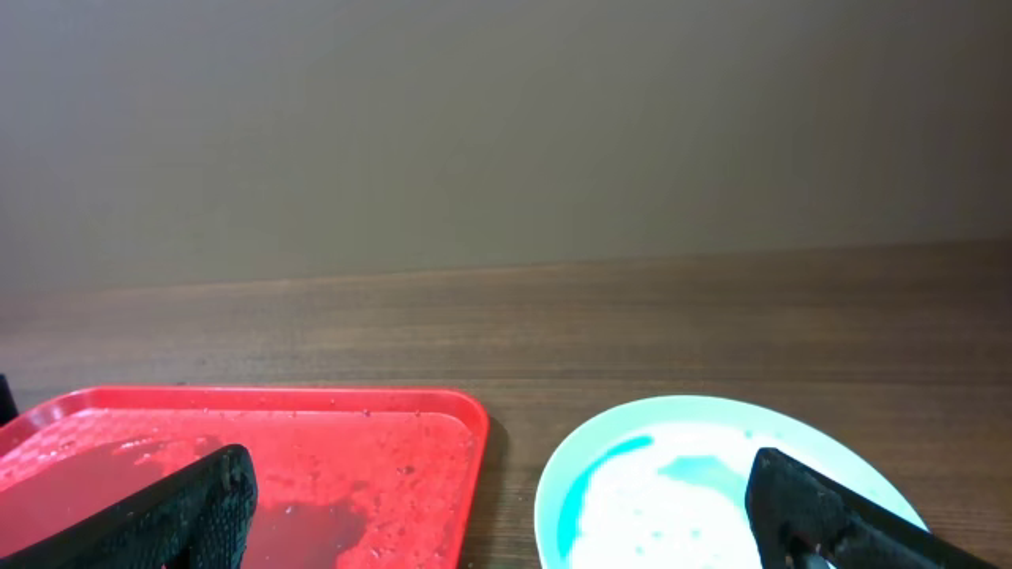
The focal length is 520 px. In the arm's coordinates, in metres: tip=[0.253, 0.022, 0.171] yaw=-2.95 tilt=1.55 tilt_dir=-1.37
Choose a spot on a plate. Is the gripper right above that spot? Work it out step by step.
Plate: at (710, 490)
Spot straight below the gripper: below the picture
Error right in the picture ≈ 0.100 m
Error up in the picture ≈ 0.142 m
Picture right, in the arm's axes = (cos(yaw), sin(yaw)) = (cos(-2.95), sin(-2.95)) = (-0.982, -0.190)
Picture up, in the arm's axes = (-sin(yaw), cos(yaw)) = (0.190, -0.982)
Move = error right · picture right + error up · picture up = 0.100 · (-0.982, -0.190) + 0.142 · (0.190, -0.982) = (-0.071, -0.158) m
Goal = tip + move = (0.253, 0.022) + (-0.071, -0.158) = (0.182, -0.136) m
Length of the move = √((-0.071)² + (-0.158)²) = 0.173 m
Lined up (within 0.02 m)? 0.173 ≥ 0.02, so no
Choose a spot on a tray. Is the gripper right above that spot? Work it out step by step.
Tray: at (340, 459)
Spot straight below the gripper: below the picture
Error right in the picture ≈ -0.134 m
Error up in the picture ≈ 0.195 m
Picture right, in the arm's axes = (cos(yaw), sin(yaw)) = (cos(-2.95), sin(-2.95)) = (-0.982, -0.190)
Picture up, in the arm's axes = (-sin(yaw), cos(yaw)) = (0.190, -0.982)
Move = error right · picture right + error up · picture up = -0.134 · (-0.982, -0.190) + 0.195 · (0.190, -0.982) = (0.169, -0.166) m
Goal = tip + move = (0.253, 0.022) + (0.169, -0.166) = (0.422, -0.144) m
Length of the move = √(0.169² + (-0.166)²) = 0.237 m
Lined up (within 0.02 m)? 0.237 ≥ 0.02, so no
